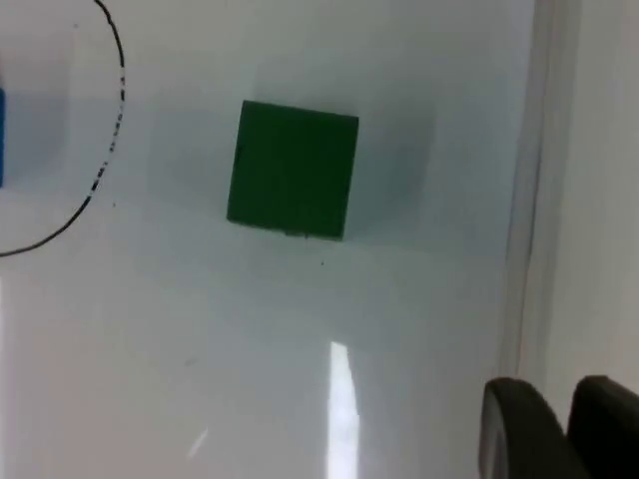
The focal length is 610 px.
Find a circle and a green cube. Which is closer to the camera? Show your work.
Circle: at (120, 79), depth ≈ 30.3 cm
Green cube: at (294, 170), depth ≈ 24.4 cm
Compare the depths: 24.4 < 30.3
Closer to the camera: green cube
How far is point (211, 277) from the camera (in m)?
0.294
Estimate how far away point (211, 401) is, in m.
0.291
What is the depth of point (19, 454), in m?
0.295
